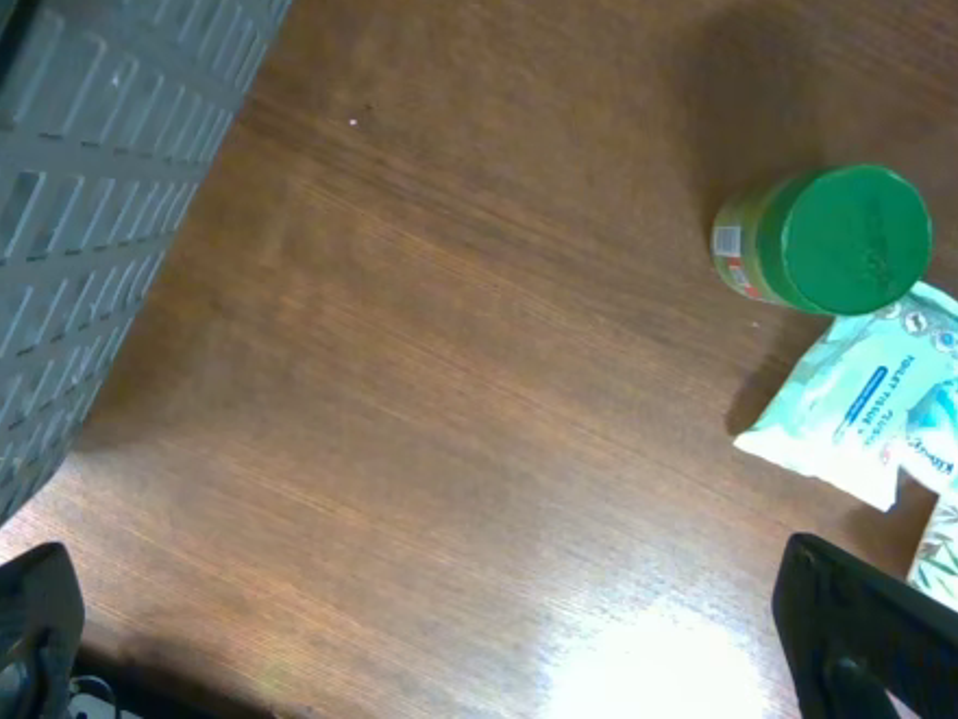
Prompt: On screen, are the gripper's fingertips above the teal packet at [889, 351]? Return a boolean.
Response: false

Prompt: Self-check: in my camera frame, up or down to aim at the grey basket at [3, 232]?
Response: up

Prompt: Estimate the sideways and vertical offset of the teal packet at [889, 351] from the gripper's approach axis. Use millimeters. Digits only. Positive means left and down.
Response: (-226, +92)

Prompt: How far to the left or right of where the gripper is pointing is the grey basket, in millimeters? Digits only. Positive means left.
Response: +107

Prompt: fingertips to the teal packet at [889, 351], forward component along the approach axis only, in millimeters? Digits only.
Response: 238

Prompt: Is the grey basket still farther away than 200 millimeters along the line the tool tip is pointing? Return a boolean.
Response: false

